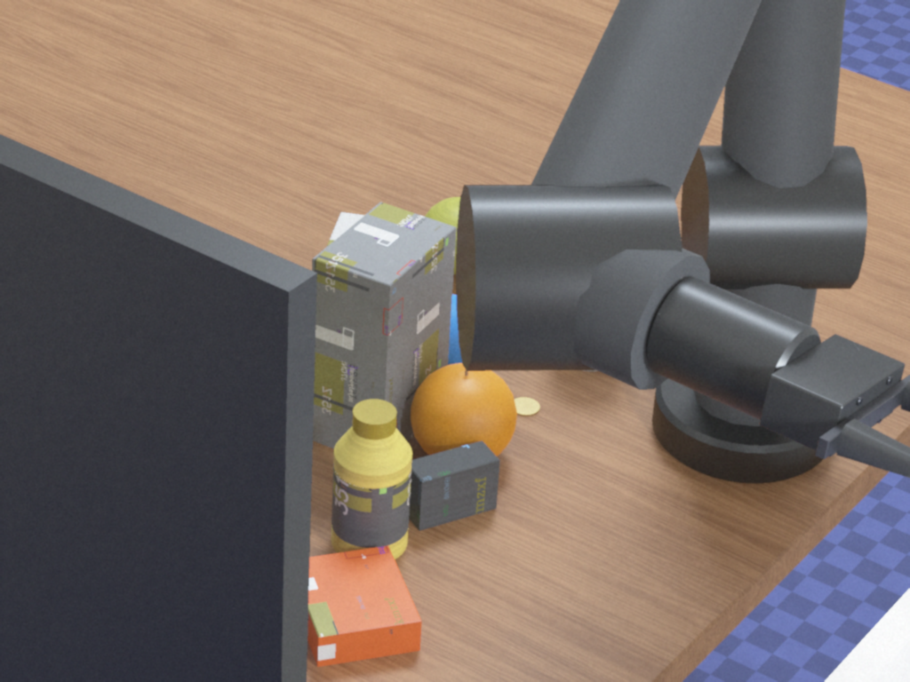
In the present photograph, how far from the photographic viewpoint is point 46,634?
1.322 m

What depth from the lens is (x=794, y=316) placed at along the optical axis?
71.63 inches

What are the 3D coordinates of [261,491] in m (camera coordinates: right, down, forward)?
(-0.089, 0.070, 1.166)

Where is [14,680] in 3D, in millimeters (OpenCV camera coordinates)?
(-238, 184, 1360)

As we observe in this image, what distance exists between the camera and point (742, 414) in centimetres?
186.2

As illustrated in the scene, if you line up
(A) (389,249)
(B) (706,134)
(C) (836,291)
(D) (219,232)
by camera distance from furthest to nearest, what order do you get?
(B) (706,134)
(C) (836,291)
(A) (389,249)
(D) (219,232)

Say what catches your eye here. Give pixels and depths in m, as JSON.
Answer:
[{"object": "coin", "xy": [526, 407], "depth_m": 1.929}]

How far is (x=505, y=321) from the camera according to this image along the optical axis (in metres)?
1.358

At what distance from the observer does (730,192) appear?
1.759m

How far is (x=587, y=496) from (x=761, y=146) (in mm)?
289

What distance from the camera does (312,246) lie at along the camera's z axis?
6.922ft

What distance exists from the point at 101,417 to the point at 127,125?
108.3 centimetres

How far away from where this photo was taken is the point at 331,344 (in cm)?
182.5

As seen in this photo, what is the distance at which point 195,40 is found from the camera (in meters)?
2.408

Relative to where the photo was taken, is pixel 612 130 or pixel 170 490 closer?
pixel 170 490

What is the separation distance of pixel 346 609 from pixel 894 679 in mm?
444

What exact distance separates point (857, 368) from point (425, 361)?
593 mm

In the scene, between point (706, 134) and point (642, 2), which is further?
point (706, 134)
